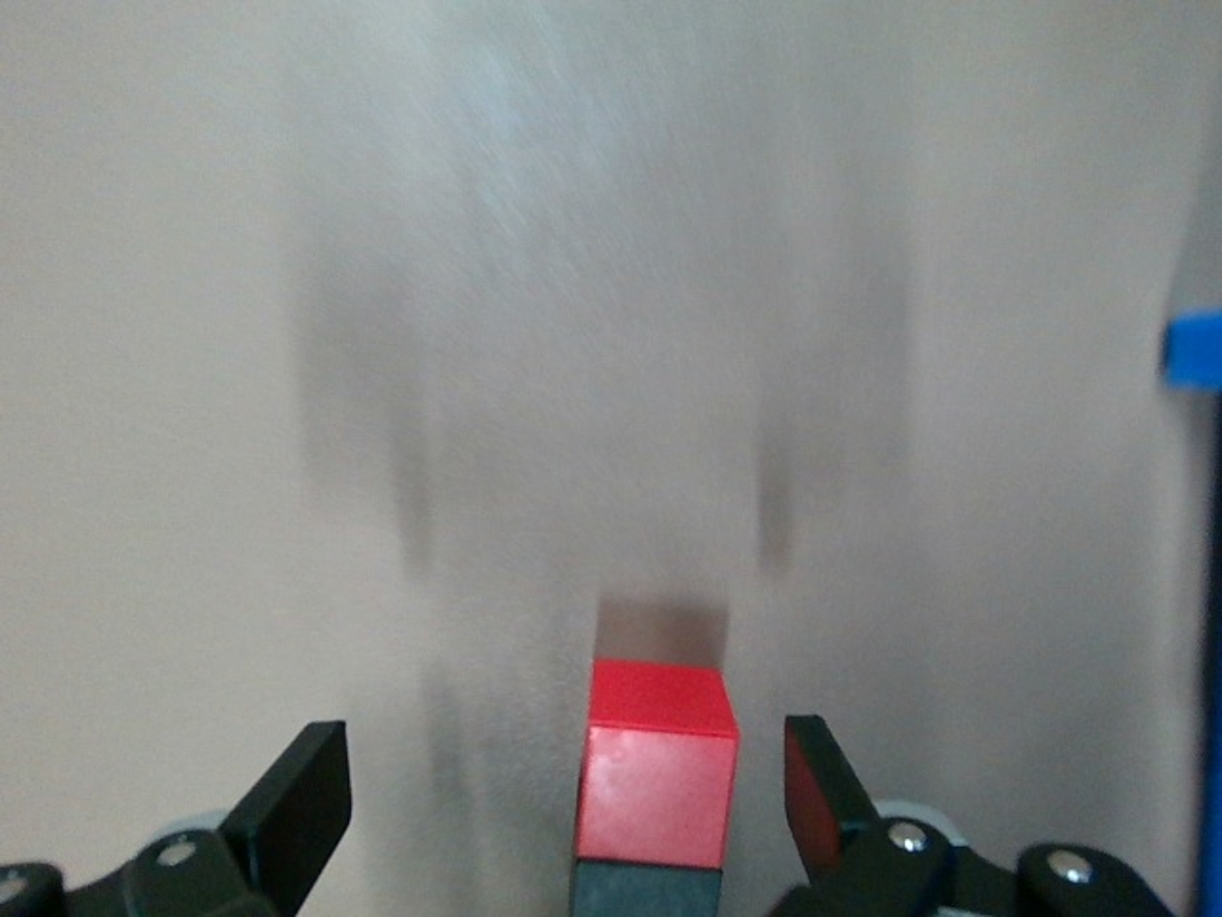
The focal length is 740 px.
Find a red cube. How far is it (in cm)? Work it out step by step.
Pixel: (659, 763)
Endpoints: (585, 757), (733, 772)
Apparent span = √((733 - 585)² + (772 - 757)²) = 149 px
Physical span ≈ 3.1 cm
Depth = focal length · physical span / apparent span = 740 · 3.1 / 149 = 15.4 cm
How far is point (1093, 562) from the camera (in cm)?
19.9
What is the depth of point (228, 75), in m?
0.180
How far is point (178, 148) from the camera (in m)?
0.183
